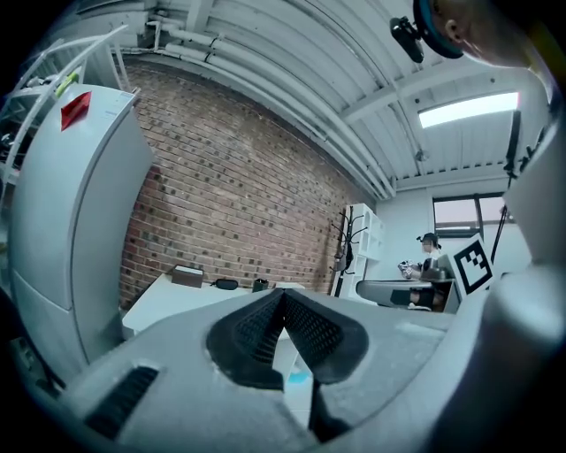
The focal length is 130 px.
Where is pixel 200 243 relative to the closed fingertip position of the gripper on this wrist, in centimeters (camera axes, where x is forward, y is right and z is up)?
(77.2, -61.1, -9.5)

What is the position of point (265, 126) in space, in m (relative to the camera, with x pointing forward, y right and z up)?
(1.197, -0.177, 1.009)

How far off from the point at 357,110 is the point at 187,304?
2276mm

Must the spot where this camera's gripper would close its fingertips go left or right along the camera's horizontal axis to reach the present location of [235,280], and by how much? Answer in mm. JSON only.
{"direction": "left", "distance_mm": 368}

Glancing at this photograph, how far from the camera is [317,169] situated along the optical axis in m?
1.592

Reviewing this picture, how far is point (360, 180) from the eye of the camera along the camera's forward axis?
220.7 centimetres

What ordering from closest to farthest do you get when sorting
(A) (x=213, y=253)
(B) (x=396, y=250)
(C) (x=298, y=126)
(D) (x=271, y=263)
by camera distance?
1. (A) (x=213, y=253)
2. (D) (x=271, y=263)
3. (C) (x=298, y=126)
4. (B) (x=396, y=250)

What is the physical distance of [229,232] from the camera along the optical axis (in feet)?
3.296

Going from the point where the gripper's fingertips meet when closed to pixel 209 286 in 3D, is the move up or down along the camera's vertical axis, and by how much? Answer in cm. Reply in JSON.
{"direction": "down", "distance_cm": 39.9}

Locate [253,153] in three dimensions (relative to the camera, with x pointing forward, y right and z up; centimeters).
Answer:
(112.3, -26.9, 64.0)

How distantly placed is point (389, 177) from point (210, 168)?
317.7cm

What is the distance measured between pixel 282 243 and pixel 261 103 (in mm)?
1533

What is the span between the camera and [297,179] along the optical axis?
1398mm

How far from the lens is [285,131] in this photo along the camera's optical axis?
1.331 m

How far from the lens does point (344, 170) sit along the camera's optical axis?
1953mm

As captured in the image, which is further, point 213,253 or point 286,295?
point 213,253

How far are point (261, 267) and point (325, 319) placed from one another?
1.152 metres

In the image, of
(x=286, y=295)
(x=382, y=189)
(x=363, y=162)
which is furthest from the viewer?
(x=382, y=189)

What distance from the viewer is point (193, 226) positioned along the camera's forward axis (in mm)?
858

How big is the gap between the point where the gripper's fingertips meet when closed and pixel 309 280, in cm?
151.3

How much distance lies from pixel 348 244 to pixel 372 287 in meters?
1.312

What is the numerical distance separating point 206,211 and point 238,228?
28.1 centimetres

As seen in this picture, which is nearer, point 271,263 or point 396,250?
point 271,263

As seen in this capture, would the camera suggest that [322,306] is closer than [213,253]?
Yes

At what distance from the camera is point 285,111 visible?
126.6cm

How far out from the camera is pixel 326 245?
5.358ft

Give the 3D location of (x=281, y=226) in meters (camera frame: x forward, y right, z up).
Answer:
(1.271, -0.012, -0.024)
